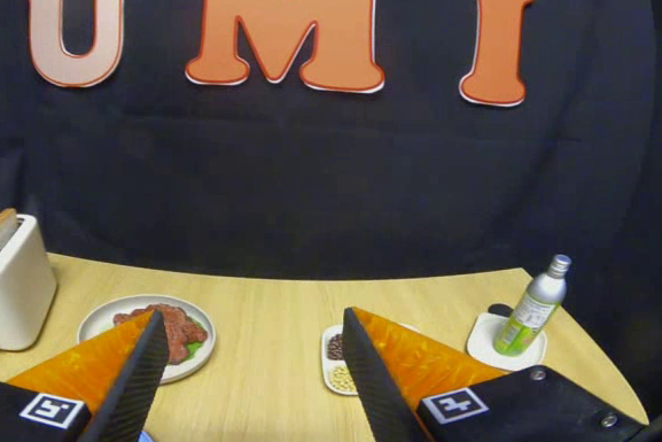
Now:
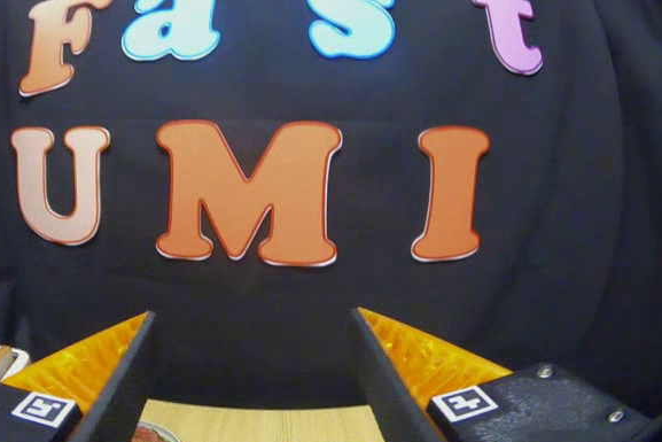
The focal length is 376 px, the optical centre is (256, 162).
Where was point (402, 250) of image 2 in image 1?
[450, 87]
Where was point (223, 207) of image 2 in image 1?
[262, 24]
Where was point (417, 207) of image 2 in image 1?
[464, 43]
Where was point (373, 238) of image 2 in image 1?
[420, 71]
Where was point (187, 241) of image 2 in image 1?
[221, 64]
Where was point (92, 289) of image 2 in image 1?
[110, 138]
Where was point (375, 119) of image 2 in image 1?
out of view
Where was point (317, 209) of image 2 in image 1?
[364, 30]
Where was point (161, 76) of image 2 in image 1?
out of view
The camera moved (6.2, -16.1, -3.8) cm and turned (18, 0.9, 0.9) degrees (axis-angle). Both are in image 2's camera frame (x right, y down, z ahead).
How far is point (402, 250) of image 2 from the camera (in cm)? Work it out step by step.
Same point in image 1: (450, 87)
Lens distortion: too large to triangulate
Estimated depth ~ 68.2 cm
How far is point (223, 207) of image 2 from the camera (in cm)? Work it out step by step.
Same point in image 1: (262, 24)
Lens distortion: too large to triangulate
Estimated depth ~ 73.6 cm
